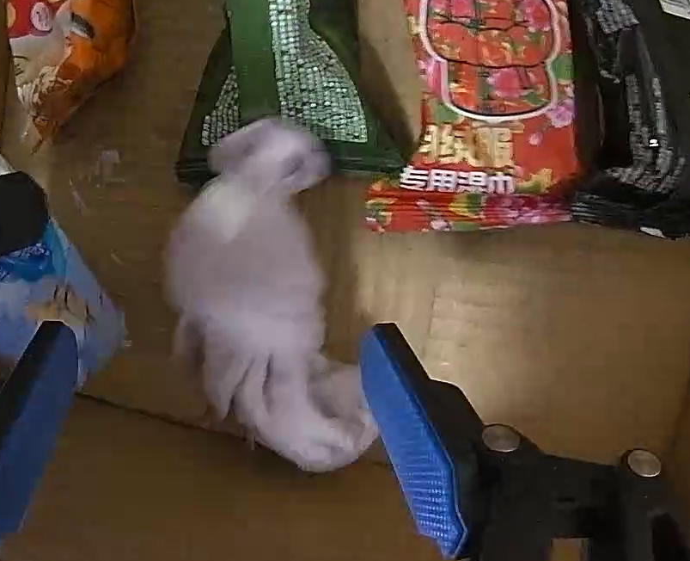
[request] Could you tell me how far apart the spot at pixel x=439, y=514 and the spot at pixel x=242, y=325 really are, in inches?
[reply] Somewhere around 3.8 in.
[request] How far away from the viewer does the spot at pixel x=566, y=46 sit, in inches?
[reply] It's 5.7 in away.
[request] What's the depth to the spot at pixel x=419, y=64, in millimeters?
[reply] That's 146 mm.
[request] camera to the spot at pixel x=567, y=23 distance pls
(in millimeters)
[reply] Roughly 142 mm.
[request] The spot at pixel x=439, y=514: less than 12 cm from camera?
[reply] Yes.
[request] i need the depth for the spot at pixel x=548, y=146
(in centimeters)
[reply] Its depth is about 15.0 cm.
